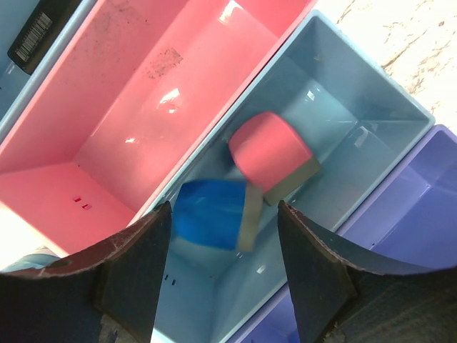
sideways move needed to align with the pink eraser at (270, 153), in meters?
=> right: 0.029 m
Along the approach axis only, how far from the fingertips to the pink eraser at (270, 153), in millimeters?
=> 39 mm
